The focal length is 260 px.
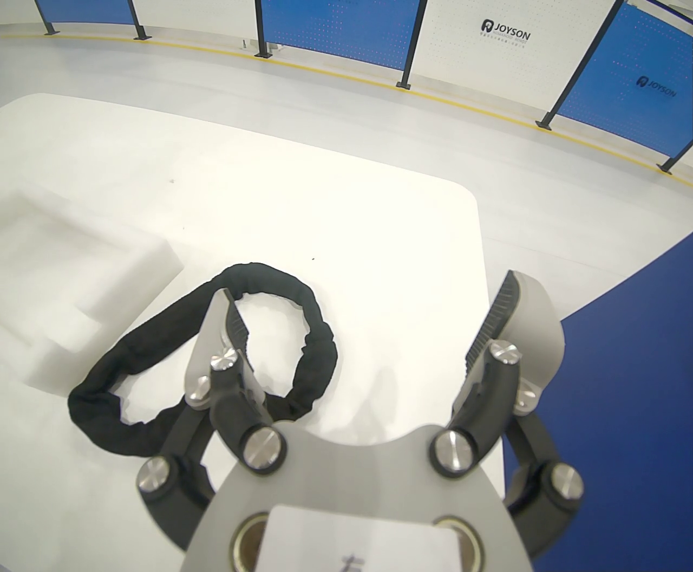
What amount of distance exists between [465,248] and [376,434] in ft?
0.92

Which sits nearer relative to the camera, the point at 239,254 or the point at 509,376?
the point at 509,376

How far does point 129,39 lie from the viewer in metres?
2.46

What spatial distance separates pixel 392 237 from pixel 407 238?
0.02 meters

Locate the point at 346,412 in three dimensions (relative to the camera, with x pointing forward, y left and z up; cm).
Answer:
(23.3, 0.6, -12.9)

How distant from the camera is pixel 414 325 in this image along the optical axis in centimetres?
29.7

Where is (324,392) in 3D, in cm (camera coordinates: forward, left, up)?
(24.0, 2.7, -11.4)

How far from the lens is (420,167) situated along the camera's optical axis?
168.3 cm

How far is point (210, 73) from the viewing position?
6.960 ft

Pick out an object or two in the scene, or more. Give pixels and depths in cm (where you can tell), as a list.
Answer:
- low white foam tray [81, 270]: 25.7 cm
- chain lock [315, 331]

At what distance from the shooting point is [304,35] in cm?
233.2

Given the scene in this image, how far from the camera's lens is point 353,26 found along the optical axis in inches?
87.40

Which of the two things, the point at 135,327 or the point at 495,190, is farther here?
the point at 495,190

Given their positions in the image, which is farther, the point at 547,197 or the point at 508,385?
the point at 547,197

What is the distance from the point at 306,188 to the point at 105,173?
0.32 m

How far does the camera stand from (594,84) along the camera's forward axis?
81.79 inches

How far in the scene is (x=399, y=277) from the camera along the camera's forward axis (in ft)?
1.09

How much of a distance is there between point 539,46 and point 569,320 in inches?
111.46
